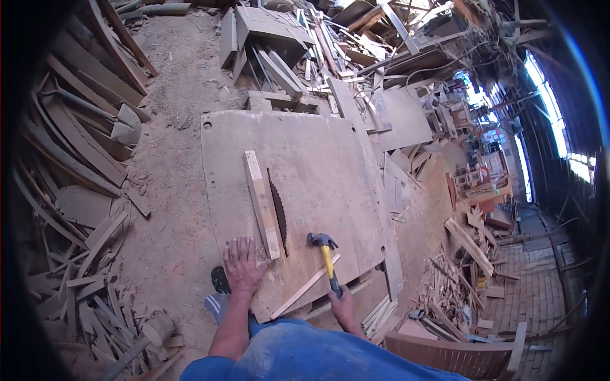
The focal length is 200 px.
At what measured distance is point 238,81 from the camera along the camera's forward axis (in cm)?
134.1

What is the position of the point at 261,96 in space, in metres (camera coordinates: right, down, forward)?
(-0.230, -0.454, 0.798)

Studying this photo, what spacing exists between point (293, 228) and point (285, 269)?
0.485 ft

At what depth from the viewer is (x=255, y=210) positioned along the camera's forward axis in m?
0.594

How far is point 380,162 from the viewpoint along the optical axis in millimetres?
2120

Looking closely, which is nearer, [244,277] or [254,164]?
[244,277]

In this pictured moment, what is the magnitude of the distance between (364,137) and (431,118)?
1.910 meters

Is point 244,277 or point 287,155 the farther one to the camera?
point 287,155

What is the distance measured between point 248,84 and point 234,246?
141.3 centimetres

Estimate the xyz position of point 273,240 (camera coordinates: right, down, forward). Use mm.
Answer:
(-114, 137, 575)

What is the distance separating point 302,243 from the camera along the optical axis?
26.95 inches

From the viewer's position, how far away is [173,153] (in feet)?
3.506

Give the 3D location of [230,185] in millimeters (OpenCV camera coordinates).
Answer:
(-253, -30, 578)

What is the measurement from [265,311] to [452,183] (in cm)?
521.5

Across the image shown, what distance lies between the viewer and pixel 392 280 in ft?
3.468

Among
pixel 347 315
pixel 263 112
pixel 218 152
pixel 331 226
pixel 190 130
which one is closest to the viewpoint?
pixel 347 315

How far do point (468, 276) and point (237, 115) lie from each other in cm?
516.7

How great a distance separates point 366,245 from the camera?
0.848m

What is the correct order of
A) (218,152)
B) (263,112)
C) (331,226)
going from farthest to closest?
(331,226) > (263,112) > (218,152)

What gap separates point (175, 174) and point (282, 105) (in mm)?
862

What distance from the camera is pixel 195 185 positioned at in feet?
3.905

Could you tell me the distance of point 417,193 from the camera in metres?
2.908

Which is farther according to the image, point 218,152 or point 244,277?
point 218,152
